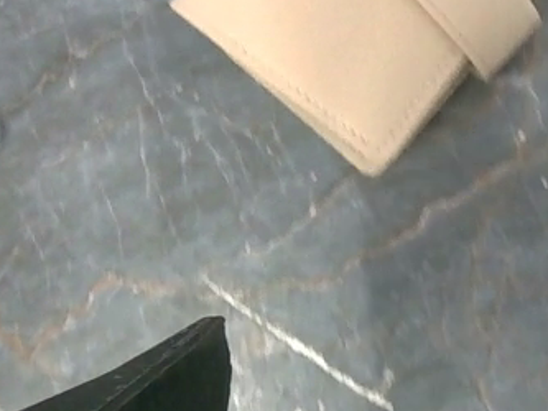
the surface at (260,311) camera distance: 0.215 meters
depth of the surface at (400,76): 0.186 meters
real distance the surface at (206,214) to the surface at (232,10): 0.059 meters
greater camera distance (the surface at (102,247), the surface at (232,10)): the surface at (102,247)
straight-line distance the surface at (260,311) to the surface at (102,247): 0.052 meters
